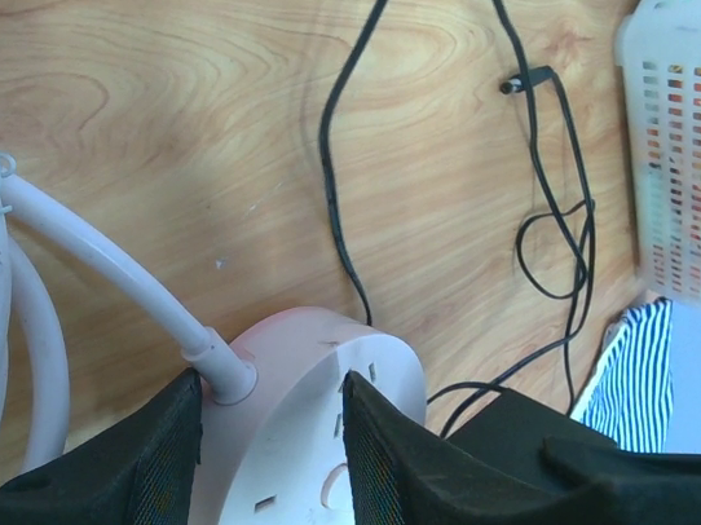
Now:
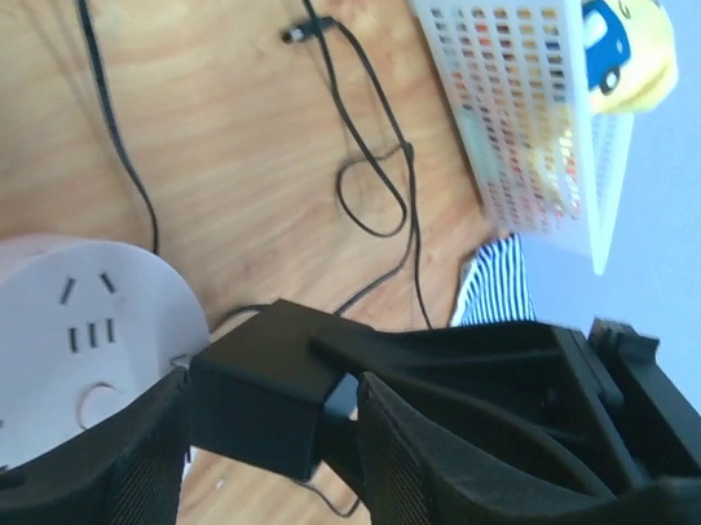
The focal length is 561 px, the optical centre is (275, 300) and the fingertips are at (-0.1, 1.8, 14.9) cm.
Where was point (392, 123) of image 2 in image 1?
[581, 178]
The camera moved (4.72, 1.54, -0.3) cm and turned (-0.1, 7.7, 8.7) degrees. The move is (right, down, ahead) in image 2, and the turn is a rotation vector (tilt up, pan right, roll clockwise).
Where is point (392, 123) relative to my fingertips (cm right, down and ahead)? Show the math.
In image 1: (581, 178)
Lens distortion: small
Without the rotation = (581, 178) rotated by (0.1, -7.7, -8.7) degrees = (470, 147)
Shift in x = 470 − 392 = 78 px
Pixels from centre = 470 − 275 = 195 px
Depth = (focal length × move right − pixels from centre × move ahead) / shift = (561 × 4.72 − 195 × (-0.3)) / 78 = (2647.92 − (-58.5)) / 78 = 2706.42 / 78 = 34.7 cm
Right of the camera = (x − centre x) × depth / focal length = (392 − 275) × 34.7 / 561 = 7.2 cm
Down from the camera = (y − centre y) × depth / focal length = (123 − 300) × 34.7 / 561 = -10.9 cm
Offset = (right, down, depth) − fingertips = (7.2, -10.9, 34.7) − (-0.1, 1.8, 14.9) = (7.3, -12.7, 19.8) cm
Between the fingers? no
